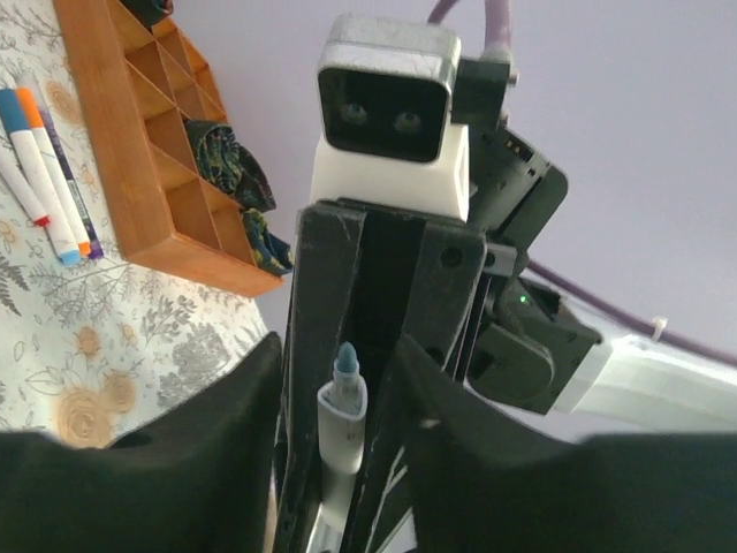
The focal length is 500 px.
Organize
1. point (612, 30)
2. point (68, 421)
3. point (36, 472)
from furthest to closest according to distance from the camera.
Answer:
point (612, 30)
point (68, 421)
point (36, 472)

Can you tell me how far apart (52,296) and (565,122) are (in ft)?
2.098

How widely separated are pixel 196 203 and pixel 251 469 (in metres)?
0.429

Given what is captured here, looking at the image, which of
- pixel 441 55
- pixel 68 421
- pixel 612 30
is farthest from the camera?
pixel 612 30

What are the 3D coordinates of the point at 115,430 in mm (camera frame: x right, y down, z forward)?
(-160, 97, 303)

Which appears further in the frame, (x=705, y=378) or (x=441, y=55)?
(x=705, y=378)

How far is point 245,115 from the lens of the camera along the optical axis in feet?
2.316

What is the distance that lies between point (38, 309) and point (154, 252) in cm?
12.1

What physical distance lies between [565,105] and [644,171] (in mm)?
136

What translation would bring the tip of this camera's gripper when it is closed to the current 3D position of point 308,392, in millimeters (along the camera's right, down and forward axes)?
(-11, 15, 2)

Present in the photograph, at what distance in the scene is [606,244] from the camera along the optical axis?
2.247 ft

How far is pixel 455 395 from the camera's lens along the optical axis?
9.9 centimetres

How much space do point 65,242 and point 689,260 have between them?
2.381 ft

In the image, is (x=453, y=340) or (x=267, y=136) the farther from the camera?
(x=267, y=136)

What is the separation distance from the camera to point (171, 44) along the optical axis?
0.606m

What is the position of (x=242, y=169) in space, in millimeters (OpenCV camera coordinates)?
(-146, -123, 567)

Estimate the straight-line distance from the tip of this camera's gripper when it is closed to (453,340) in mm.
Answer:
36

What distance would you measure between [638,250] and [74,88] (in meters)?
0.686

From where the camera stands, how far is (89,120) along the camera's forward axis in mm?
410

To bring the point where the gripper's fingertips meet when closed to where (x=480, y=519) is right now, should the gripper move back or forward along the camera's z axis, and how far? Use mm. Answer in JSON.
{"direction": "back", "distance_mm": 92}

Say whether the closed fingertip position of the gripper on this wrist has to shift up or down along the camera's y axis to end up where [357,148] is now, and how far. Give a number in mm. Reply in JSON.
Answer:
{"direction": "up", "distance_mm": 66}

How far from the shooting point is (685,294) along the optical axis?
68.0cm

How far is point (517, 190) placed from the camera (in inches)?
9.42

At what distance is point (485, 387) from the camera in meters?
0.260

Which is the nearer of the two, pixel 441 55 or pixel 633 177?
pixel 441 55

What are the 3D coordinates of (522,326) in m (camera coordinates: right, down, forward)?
(0.080, 0.026, 0.262)

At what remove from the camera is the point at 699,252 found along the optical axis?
675mm
